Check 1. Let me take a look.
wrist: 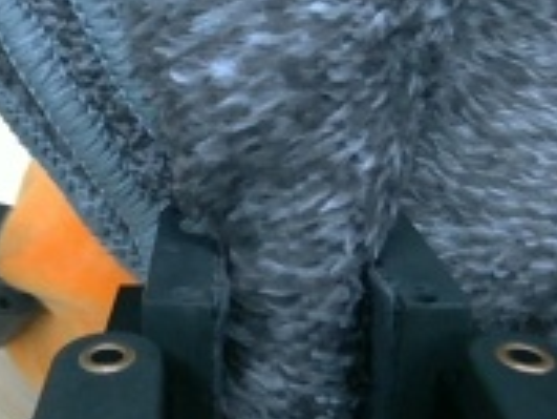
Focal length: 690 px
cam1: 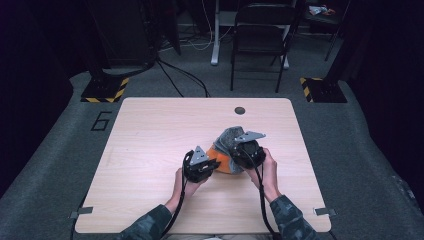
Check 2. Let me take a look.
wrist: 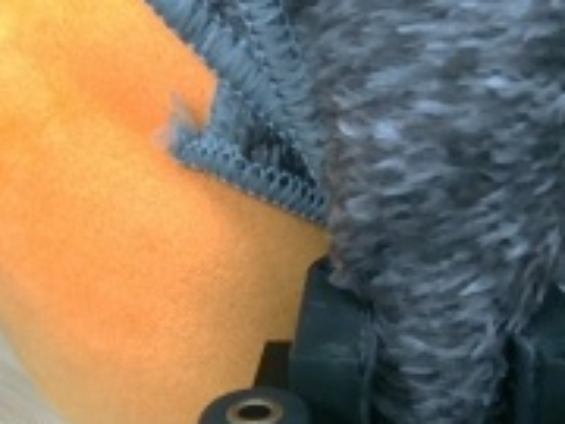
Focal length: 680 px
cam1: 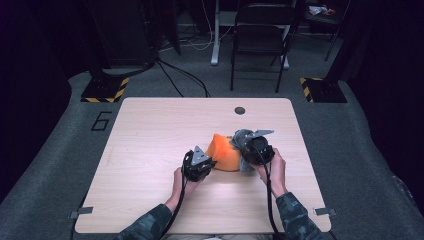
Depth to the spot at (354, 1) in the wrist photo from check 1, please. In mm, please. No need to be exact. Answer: approximately 79 millimetres
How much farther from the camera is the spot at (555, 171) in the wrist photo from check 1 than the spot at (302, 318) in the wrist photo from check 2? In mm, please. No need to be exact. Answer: 25 millimetres
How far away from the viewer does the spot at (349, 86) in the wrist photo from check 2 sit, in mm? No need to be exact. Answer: approximately 77 millimetres
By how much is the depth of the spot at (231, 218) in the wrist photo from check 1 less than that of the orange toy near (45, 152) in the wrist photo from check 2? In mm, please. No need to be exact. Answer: 38 millimetres
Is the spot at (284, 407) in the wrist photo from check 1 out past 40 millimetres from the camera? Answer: yes
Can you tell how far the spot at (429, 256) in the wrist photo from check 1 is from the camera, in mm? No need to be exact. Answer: approximately 86 millimetres
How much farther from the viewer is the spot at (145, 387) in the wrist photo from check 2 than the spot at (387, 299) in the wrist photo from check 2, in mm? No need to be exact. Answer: approximately 25 millimetres
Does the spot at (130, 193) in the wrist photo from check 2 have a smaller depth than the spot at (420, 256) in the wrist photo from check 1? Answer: no
